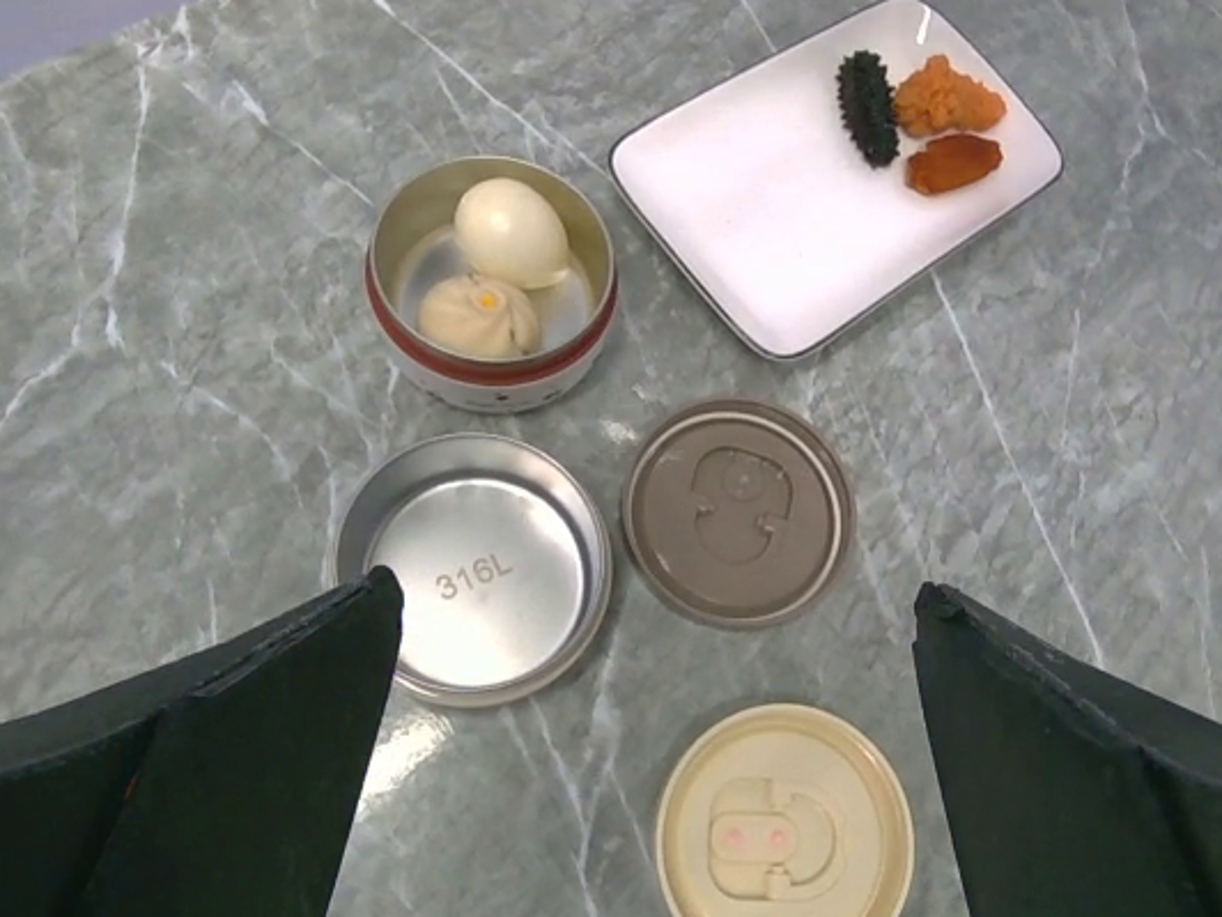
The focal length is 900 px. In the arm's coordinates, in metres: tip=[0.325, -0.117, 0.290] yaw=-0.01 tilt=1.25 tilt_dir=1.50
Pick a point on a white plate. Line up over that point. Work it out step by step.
White plate: pixel (747, 178)
Spot straight below the gripper: (568, 746)
Offset right in the image: about 0.080 m
Offset up in the image: about 0.309 m
Image right, in the arm's axes = (cos(yaw), sin(yaw)) = (cos(-0.01), sin(-0.01)) = (1.000, -0.010)
Image up, in the arm's axes = (-sin(yaw), cos(yaw)) = (0.010, 1.000)
Move = offset right * image right + offset up * image up = 0.080 * (1.000, -0.010) + 0.309 * (0.010, 1.000) = (0.083, 0.308) m
New position = tip + move = (0.325, -0.117) + (0.083, 0.308) = (0.408, 0.191) m
Distance to move = sqrt(0.083^2 + 0.308^2) = 0.319 m
Lined up before moving (within 0.02 m)? 0.319 >= 0.02, so no
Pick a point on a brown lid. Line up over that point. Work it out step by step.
Brown lid: pixel (736, 504)
Spot straight below the gripper: (568, 746)
Offset right in the image: about 0.076 m
Offset up in the image: about 0.119 m
Image right, in the arm's axes = (cos(yaw), sin(yaw)) = (cos(-0.01), sin(-0.01)) = (1.000, -0.010)
Image up, in the arm's axes = (-sin(yaw), cos(yaw)) = (0.010, 1.000)
Move = offset right * image right + offset up * image up = 0.076 * (1.000, -0.010) + 0.119 * (0.010, 1.000) = (0.077, 0.118) m
New position = tip + move = (0.325, -0.117) + (0.077, 0.118) = (0.402, 0.001) m
Distance to move = sqrt(0.077^2 + 0.118^2) = 0.141 m
Lined up before moving (within 0.02 m)? 0.141 >= 0.02, so no
